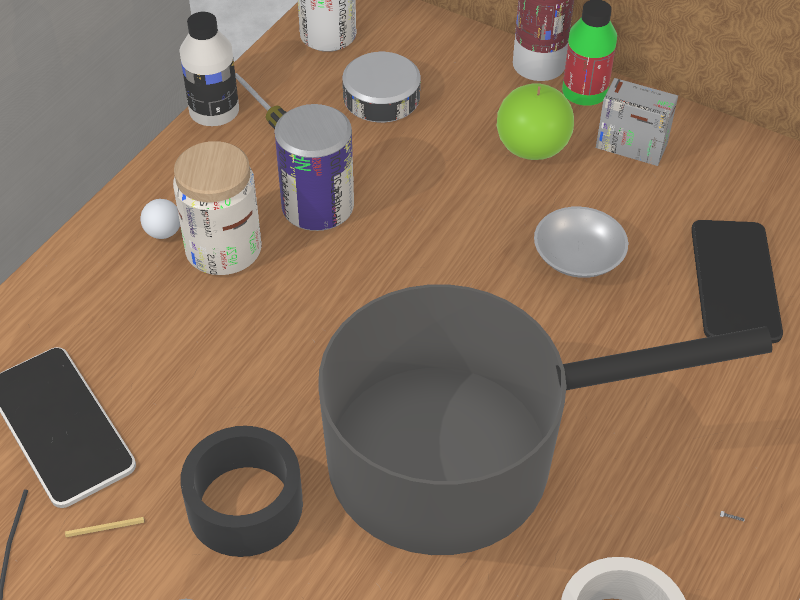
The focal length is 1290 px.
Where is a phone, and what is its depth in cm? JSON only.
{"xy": [62, 428], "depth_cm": 114.0}
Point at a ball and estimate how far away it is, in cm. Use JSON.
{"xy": [160, 218], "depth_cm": 126.7}
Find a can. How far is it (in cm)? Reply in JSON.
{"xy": [381, 87], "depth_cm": 139.2}
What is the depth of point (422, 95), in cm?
143.7
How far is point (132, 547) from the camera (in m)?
1.074
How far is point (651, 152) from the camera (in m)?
1.356
